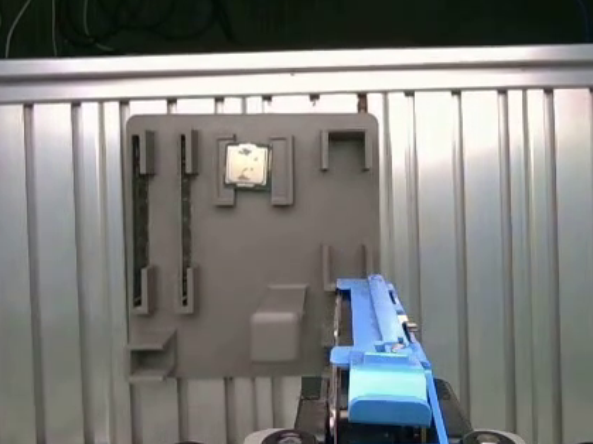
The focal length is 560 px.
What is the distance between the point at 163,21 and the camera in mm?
1299

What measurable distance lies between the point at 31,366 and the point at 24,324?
0.04 metres

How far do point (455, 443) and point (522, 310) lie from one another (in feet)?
1.25

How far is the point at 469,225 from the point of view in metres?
0.46

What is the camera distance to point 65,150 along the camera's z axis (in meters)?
0.48

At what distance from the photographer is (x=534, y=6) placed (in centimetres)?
124.1

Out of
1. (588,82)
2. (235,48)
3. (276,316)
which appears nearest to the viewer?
(276,316)

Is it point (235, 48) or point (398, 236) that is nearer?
point (398, 236)

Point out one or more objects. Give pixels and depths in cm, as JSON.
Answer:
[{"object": "disk", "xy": [384, 386], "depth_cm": 12.6}, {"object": "small chip", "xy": [244, 166], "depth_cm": 45.2}, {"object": "grey fixture plate", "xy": [246, 249], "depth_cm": 46.7}]

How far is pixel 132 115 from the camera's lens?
47.2cm

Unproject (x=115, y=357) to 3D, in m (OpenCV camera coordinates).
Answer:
(-0.150, 0.112, 0.489)

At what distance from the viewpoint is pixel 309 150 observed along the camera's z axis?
0.46 meters

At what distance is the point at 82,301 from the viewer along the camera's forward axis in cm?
48.7

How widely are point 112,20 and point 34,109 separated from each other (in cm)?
93.4

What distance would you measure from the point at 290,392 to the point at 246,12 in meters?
1.03

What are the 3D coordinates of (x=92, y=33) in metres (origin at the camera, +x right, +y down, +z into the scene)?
(-0.471, -0.439, 1.312)

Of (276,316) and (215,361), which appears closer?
(276,316)

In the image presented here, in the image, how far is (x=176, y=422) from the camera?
487mm
